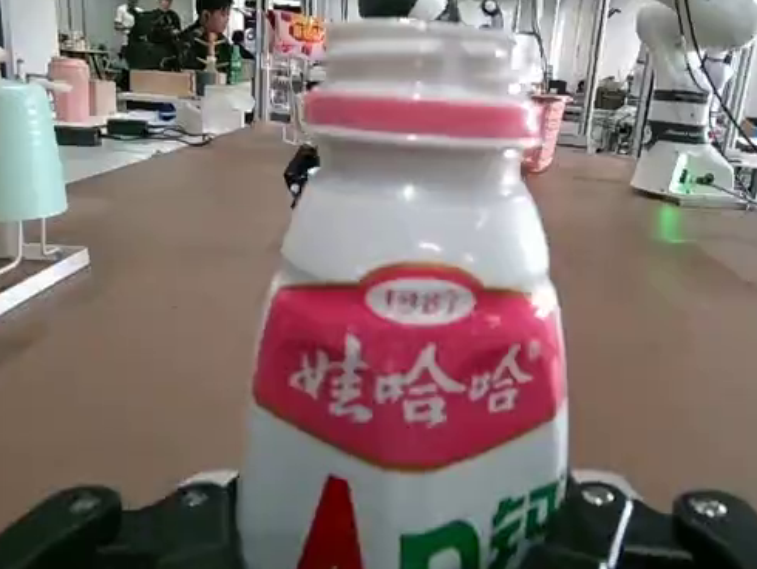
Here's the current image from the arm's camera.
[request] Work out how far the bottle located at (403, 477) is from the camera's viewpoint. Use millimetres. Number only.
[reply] 79
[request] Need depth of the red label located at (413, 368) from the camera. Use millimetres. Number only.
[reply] 79
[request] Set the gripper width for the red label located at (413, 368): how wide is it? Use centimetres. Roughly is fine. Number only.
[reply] 3
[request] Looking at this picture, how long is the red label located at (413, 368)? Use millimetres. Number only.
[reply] 45
